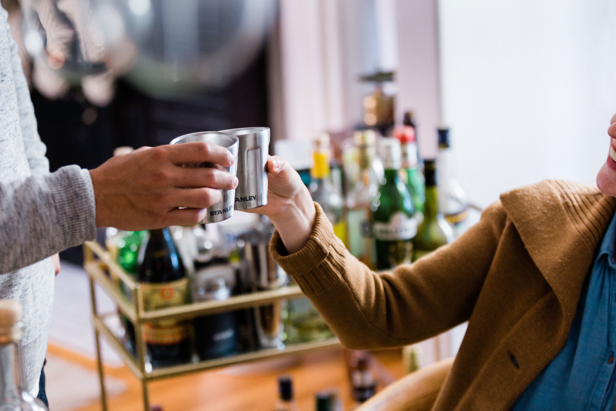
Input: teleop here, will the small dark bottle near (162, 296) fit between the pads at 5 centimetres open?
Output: No
